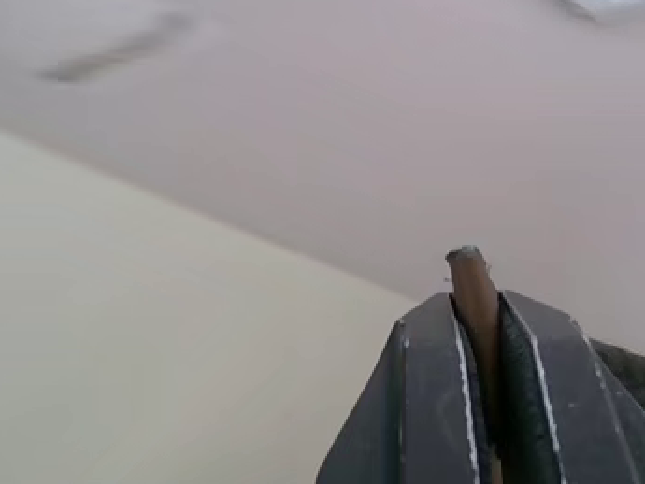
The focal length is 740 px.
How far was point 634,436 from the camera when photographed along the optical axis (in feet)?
0.209

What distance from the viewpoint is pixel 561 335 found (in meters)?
0.077

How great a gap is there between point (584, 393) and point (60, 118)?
177 mm

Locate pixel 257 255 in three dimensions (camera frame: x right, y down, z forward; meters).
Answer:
(-0.016, 0.003, 0.184)

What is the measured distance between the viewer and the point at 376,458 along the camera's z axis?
0.064m

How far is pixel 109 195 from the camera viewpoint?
0.627ft

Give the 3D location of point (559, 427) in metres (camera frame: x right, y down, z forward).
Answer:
(0.021, 0.017, 0.063)

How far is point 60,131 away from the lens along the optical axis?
0.205 meters

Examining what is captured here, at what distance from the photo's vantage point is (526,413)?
0.068m

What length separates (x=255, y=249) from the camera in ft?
0.606

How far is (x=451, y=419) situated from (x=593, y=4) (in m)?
0.303

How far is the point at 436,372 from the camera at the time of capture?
0.235 feet

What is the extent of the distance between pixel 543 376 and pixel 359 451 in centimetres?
1.9

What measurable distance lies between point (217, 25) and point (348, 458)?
21.6 centimetres

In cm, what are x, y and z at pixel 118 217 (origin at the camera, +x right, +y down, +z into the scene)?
(-4.9, -0.6, 18.6)

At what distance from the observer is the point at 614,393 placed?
69 mm

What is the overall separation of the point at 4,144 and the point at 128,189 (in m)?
0.034
